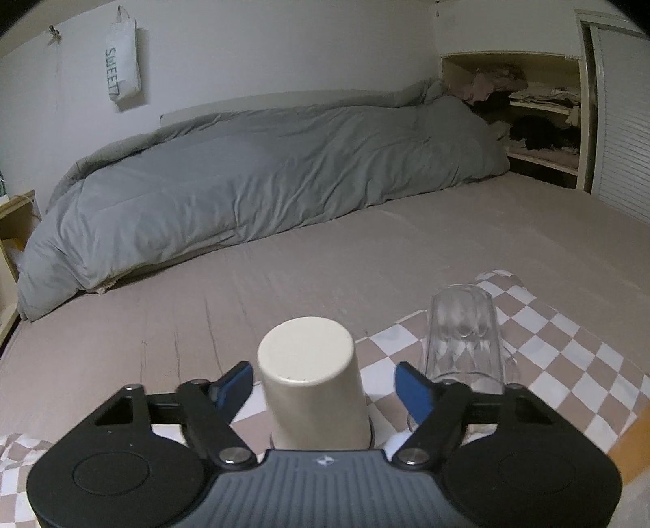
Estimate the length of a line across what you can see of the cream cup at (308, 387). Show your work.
True span ≈ 5.4 cm
Edges: (264, 397), (360, 377)
Span in the image = √((360 − 264)² + (397 − 377)²) = 98 px
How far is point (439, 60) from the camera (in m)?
1.159
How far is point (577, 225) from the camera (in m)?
0.667
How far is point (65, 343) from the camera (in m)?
0.445
